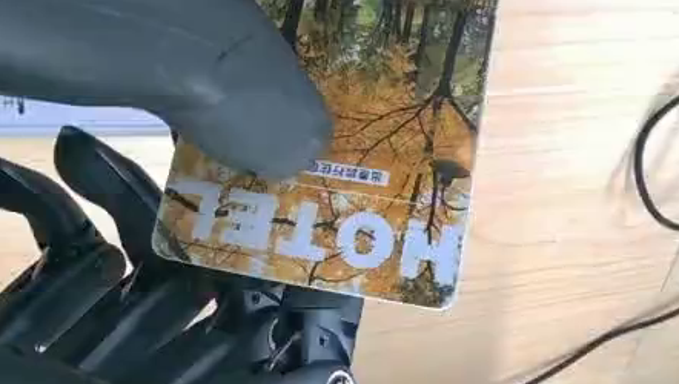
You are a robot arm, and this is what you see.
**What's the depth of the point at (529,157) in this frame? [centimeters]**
35.3cm

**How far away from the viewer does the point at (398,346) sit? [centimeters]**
38.3cm

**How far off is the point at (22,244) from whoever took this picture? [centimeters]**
26.4cm

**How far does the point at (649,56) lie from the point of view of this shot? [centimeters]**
35.1cm

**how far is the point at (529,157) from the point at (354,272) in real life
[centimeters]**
25.5cm

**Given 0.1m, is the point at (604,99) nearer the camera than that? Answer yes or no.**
no

